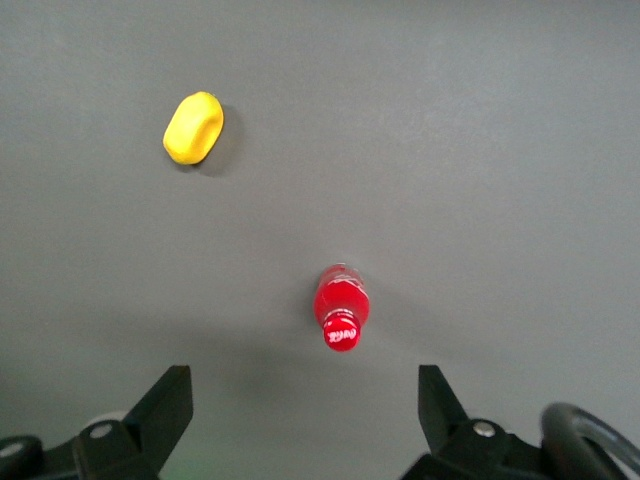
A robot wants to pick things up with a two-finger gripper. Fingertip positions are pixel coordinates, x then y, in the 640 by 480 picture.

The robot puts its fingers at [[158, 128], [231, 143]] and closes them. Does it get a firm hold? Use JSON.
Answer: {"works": true}

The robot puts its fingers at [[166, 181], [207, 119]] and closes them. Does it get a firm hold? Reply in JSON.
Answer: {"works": false, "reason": "finger_hits_object"}

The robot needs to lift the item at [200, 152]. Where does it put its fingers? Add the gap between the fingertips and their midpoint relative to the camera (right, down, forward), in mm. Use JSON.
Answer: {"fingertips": [[183, 167], [214, 93]], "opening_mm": 90, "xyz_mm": [-142, -124, 434]}

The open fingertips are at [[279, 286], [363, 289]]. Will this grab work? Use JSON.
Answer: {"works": false, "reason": "slips"}

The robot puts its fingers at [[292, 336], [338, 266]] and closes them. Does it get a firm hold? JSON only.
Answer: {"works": false, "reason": "slips"}

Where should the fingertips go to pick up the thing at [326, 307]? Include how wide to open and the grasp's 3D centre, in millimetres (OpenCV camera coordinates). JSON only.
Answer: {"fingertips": [[304, 319], [371, 311]], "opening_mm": 52, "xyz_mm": [11, 58, 299]}

